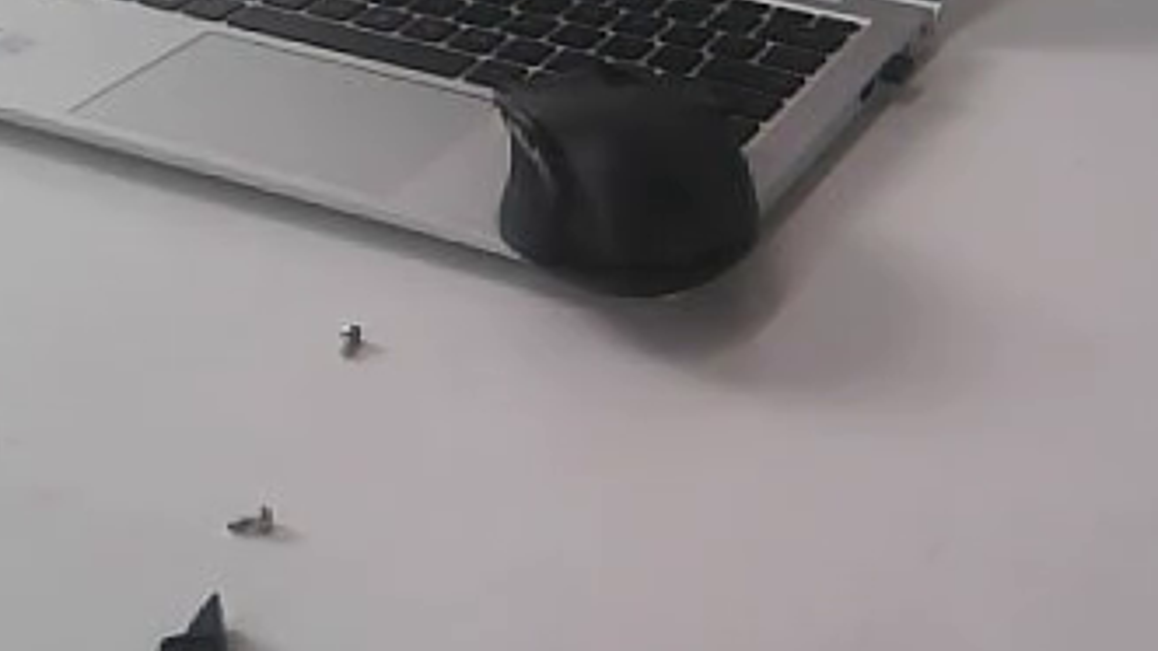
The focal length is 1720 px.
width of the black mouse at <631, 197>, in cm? 6.4 centimetres.
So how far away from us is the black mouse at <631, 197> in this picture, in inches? 17.4 inches.
